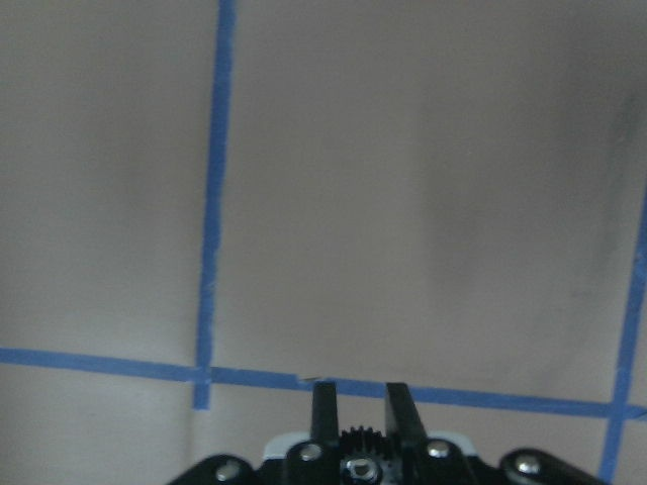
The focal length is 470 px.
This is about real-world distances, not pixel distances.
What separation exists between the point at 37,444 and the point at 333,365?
18.2cm

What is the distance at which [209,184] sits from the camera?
0.849 ft

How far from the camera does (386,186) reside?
0.260m

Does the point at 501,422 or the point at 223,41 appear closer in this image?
the point at 223,41

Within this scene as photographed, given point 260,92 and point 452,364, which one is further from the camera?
point 452,364

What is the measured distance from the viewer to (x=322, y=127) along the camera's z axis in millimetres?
255

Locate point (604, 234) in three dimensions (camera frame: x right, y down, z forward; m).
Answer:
(0.157, -0.004, 0.264)

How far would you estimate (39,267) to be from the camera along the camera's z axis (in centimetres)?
26.4

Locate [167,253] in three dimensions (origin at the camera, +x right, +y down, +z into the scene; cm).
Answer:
(-8.9, 0.6, 26.3)

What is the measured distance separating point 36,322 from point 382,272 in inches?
7.86

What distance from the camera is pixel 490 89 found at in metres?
0.254

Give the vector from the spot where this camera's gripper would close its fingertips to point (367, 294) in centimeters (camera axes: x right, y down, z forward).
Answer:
(1.2, -2.8, 10.8)

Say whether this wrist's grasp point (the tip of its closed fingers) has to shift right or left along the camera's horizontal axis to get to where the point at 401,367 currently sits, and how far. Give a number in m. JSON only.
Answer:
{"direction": "right", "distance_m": 0.033}

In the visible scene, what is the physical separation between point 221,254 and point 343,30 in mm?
137

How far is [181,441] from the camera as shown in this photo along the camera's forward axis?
0.913 ft

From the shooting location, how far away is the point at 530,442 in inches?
11.04

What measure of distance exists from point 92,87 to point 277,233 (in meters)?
0.126

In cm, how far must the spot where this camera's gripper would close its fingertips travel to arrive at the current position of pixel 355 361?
11.3

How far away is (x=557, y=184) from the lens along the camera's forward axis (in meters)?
0.261

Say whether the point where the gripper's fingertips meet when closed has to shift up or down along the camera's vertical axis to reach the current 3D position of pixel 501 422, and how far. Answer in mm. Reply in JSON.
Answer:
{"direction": "down", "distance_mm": 49}

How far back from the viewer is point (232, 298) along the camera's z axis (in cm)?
26.7

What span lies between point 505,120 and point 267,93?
0.427 ft

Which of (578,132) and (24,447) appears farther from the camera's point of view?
(24,447)

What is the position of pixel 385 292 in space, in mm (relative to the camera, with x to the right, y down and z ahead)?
(34, 28, 268)

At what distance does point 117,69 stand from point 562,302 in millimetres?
278
